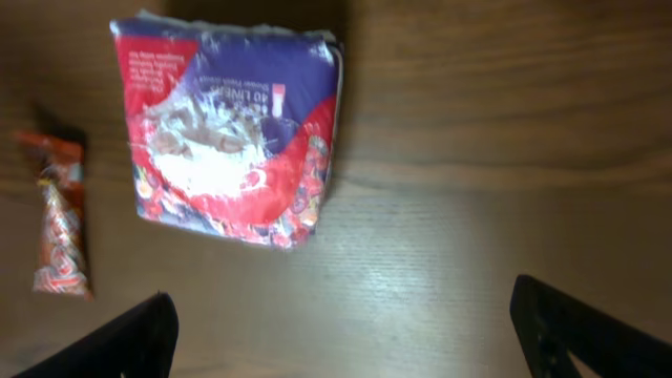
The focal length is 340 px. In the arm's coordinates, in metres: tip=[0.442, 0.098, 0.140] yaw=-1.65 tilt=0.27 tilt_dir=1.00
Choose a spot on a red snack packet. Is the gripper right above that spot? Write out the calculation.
Red snack packet: at (55, 153)
Spot straight below the gripper: (385, 175)
Offset right in the picture ≈ -0.264 m
Offset up in the picture ≈ 0.005 m
Picture right, in the arm's axes = (cos(yaw), sin(yaw)) = (cos(-1.65), sin(-1.65)) = (-0.079, -0.997)
Picture up, in the arm's axes = (-sin(yaw), cos(yaw)) = (0.997, -0.079)
Move = offset right · picture right + offset up · picture up = -0.264 · (-0.079, -0.997) + 0.005 · (0.997, -0.079) = (0.026, 0.263) m
Target = tip + move = (0.442, 0.098) + (0.026, 0.263) = (0.468, 0.361) m
Distance to move = √(0.026² + 0.263²) = 0.264 m
Lined up (within 0.02 m)? 0.264 ≥ 0.02, so no
